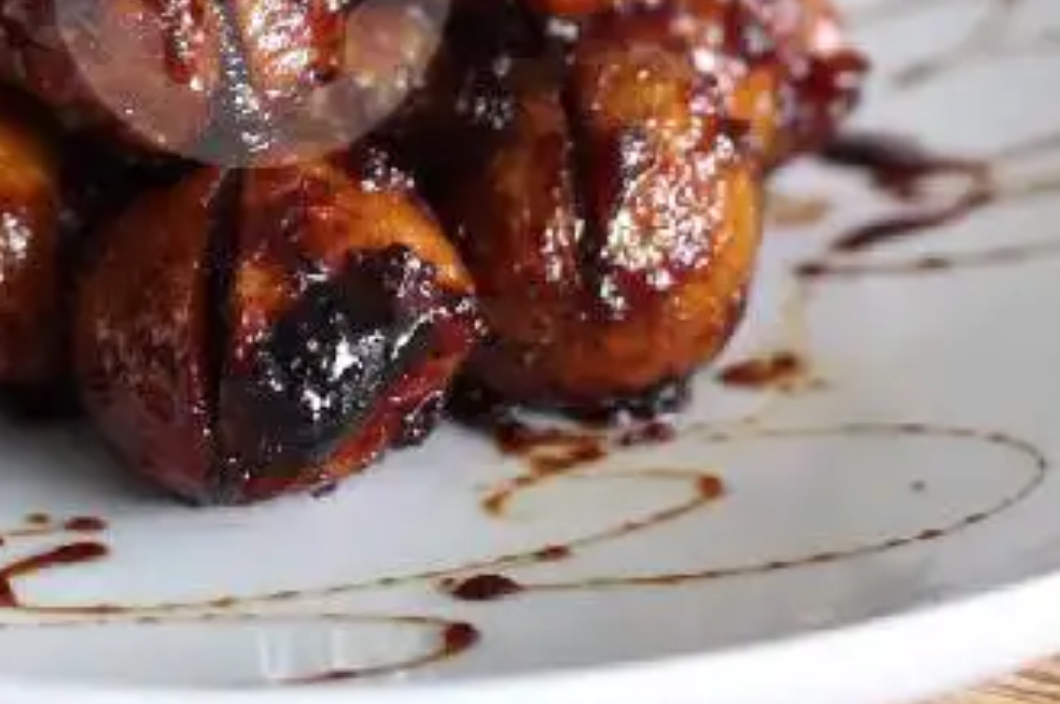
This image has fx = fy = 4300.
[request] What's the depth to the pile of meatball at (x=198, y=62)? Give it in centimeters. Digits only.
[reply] 46.0
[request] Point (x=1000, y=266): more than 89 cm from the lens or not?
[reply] Nope.
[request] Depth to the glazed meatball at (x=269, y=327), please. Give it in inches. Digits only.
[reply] 17.8
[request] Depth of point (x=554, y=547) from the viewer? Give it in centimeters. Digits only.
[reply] 46.3
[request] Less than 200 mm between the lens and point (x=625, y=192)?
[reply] Nope.
